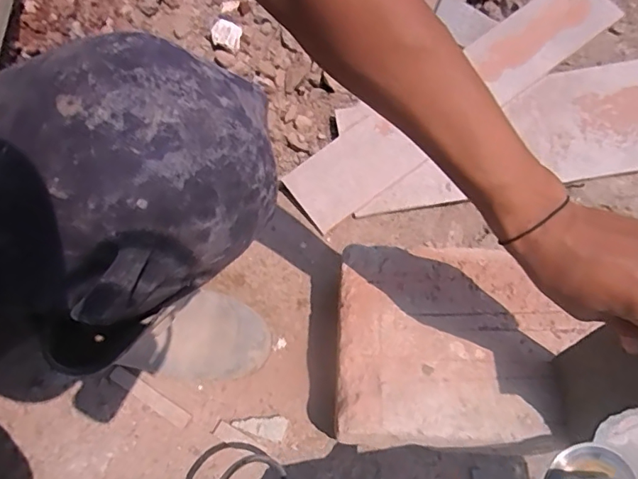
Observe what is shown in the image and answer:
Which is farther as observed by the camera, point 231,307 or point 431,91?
point 231,307

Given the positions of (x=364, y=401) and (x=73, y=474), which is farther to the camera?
(x=73, y=474)

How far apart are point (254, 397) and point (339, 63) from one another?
39.7cm

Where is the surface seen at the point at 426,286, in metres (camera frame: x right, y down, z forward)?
(0.116, 0.050, 0.524)

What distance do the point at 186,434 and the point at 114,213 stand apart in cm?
42.6

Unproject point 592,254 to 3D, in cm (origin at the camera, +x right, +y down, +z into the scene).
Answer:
(17.3, 0.9, 31.2)

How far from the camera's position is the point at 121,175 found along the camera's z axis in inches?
7.04

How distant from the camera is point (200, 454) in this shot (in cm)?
52.8

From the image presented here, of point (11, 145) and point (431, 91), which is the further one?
point (431, 91)

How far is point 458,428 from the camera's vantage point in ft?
1.469

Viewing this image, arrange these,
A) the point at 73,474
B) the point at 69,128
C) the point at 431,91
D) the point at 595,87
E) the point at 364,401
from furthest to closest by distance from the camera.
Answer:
the point at 595,87, the point at 73,474, the point at 364,401, the point at 431,91, the point at 69,128

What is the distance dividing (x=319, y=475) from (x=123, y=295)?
0.390 m

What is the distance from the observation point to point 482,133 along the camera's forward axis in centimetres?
30.5

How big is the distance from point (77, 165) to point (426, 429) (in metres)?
0.387

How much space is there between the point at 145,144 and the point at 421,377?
1.230 feet

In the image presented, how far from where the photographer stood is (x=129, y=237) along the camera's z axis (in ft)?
0.618

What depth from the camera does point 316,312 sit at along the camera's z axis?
61.6 cm

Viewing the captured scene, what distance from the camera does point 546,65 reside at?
738 millimetres

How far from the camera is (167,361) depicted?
0.537 m

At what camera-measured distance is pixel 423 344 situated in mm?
491

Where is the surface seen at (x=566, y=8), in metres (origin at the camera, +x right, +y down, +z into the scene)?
(0.384, -0.357, 0.761)

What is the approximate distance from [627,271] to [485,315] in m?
0.216

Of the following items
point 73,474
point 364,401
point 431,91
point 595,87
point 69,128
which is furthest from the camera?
point 595,87
